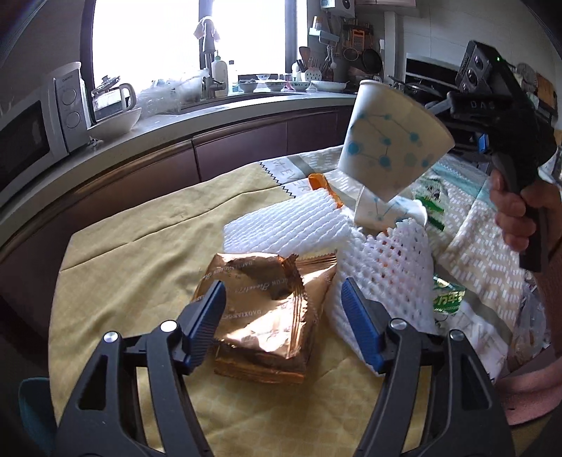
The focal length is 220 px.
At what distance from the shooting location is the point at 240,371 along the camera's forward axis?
0.118m

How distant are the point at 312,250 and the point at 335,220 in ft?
0.135

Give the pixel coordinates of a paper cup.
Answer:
[393, 141]

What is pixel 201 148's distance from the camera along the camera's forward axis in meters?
0.505

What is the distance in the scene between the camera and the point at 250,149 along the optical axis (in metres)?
0.615

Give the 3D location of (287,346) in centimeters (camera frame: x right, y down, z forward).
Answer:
(0.3, 6.9, 11.3)

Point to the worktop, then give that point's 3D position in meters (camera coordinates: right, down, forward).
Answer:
(116, 253), at (-0.206, 0.033, 0.207)

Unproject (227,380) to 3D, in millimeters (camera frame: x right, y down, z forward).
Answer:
(-39, 107, 119)

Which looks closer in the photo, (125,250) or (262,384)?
(262,384)

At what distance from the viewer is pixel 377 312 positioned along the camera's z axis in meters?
0.083

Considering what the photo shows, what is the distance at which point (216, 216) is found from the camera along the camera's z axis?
0.259 meters

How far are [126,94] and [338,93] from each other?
1.109m

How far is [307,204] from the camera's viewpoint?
21.9 centimetres

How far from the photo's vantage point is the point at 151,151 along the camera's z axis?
409 mm

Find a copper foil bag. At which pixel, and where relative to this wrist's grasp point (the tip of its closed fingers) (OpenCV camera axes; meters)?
[270,316], offset (-0.007, 0.022, -0.002)

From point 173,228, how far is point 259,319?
0.181 metres

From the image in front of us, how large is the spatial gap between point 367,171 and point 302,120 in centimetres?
68.4

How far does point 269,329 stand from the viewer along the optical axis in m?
0.122

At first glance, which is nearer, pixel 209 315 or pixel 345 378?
pixel 209 315

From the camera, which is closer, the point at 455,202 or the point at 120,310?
the point at 120,310
